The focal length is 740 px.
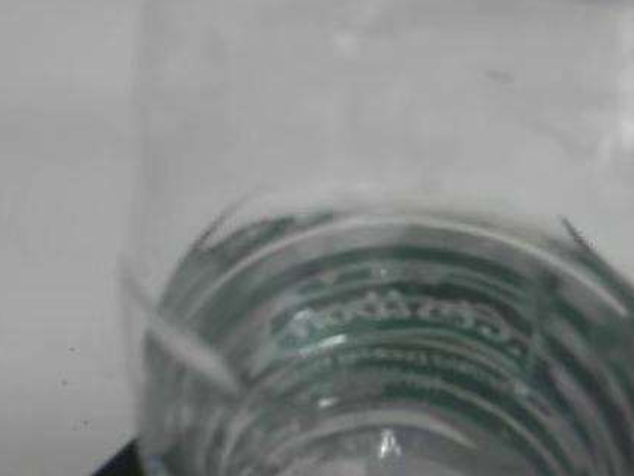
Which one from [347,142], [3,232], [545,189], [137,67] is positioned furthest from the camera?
[137,67]

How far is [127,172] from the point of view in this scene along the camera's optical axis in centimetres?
29.8

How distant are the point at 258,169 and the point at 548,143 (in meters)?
0.130

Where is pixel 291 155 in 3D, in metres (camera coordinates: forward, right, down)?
(0.312, -0.011, -0.035)

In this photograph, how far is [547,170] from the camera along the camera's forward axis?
0.303m

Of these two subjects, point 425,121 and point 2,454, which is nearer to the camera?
point 2,454

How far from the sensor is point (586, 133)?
33.3cm

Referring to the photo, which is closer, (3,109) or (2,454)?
(2,454)

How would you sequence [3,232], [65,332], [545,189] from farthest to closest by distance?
1. [545,189]
2. [3,232]
3. [65,332]

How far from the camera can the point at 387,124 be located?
0.337 meters

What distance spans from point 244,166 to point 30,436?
0.478 feet

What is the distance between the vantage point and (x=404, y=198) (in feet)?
0.924

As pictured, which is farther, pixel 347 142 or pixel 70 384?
pixel 347 142

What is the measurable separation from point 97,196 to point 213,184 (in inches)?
1.65

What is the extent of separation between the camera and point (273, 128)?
1.091 ft

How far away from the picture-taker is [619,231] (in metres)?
0.264

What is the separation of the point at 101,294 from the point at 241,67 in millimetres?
191

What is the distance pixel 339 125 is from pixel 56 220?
5.07 inches

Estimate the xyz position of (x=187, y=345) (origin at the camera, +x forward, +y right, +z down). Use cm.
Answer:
(20.6, -3.5, 2.9)

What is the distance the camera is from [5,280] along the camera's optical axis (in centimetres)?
23.9

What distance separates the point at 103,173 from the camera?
29.7cm

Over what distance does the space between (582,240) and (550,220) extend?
0.015 meters

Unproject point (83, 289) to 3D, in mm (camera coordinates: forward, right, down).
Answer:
(234, -71, 16)
